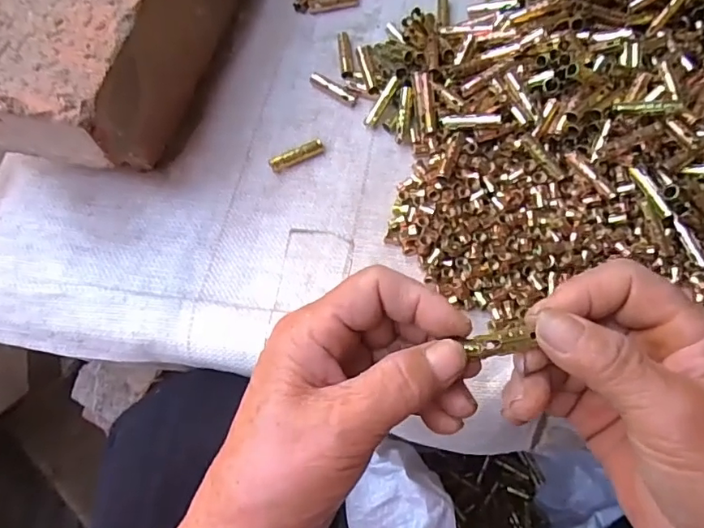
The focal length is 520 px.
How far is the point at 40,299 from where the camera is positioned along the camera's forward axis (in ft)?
1.074

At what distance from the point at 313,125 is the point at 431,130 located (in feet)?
0.284

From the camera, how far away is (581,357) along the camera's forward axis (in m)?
0.195

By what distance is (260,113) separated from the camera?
389 mm

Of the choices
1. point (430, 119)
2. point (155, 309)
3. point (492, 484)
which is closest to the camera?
point (155, 309)

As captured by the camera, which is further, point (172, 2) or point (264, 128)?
point (264, 128)

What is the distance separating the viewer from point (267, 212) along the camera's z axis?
1.166ft

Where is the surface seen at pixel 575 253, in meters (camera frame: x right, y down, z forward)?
(0.140, -0.007, 0.326)

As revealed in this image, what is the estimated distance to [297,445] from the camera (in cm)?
18.5

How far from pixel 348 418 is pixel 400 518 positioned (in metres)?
0.188

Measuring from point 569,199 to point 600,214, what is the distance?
0.021 meters

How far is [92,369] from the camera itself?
0.465 m

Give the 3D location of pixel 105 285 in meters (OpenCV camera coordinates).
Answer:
(-0.153, 0.014, 0.329)

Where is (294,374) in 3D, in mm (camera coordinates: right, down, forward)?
(-22, 42, 198)

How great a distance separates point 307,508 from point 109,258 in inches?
8.80

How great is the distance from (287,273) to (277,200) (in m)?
0.056

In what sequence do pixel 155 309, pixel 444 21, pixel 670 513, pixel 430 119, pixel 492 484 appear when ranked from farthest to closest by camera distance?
pixel 492 484
pixel 444 21
pixel 430 119
pixel 155 309
pixel 670 513

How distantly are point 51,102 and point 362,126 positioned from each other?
19.9 cm

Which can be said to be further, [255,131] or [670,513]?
[255,131]

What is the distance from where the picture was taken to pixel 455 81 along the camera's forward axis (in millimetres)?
365

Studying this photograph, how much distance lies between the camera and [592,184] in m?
0.342

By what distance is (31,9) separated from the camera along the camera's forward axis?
29.1 centimetres

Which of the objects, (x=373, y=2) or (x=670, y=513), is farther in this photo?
(x=373, y=2)
